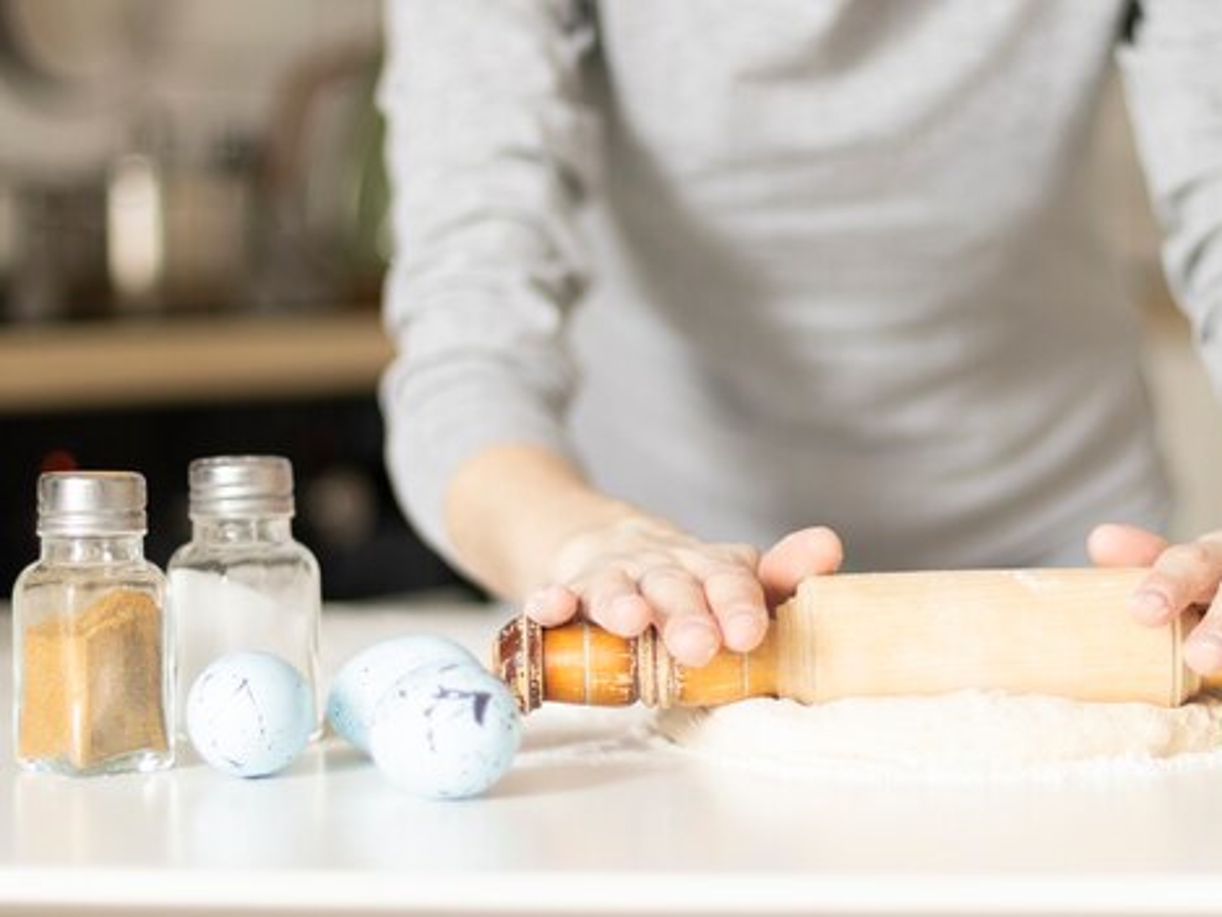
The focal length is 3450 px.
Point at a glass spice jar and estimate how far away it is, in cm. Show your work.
Location: (92, 634)
Edges: (89, 472), (95, 772)
Size in pixels = √((95 − 89)² + (772 − 472)²) = 300 px
Physical size ≈ 10.4 cm
Distance from the camera = focal length × physical size / size in pixels = 3450 × 10.4 / 300 = 119.6 cm
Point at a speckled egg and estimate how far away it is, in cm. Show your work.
Location: (381, 678)
Edges: (329, 717), (444, 636)
Size in pixels = √((444 − 329)² + (717 − 636)²) = 141 px
Physical size ≈ 5.0 cm
Distance from the camera = focal length × physical size / size in pixels = 3450 × 5.0 / 141 = 122.3 cm
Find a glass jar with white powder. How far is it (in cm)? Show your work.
Location: (243, 569)
Edges: (235, 457), (313, 735)
Size in pixels = √((313 − 235)² + (735 − 457)²) = 289 px
Physical size ≈ 10.5 cm
Distance from the camera = focal length × physical size / size in pixels = 3450 × 10.5 / 289 = 125.3 cm
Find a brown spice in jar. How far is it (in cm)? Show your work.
Location: (95, 683)
Edges: (56, 759), (139, 592)
Size in pixels = √((139 − 56)² + (759 − 592)²) = 186 px
Physical size ≈ 6.5 cm
Distance from the camera = focal length × physical size / size in pixels = 3450 × 6.5 / 186 = 120.6 cm
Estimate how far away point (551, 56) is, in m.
1.542
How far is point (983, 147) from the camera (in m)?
1.660
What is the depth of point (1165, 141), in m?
1.588
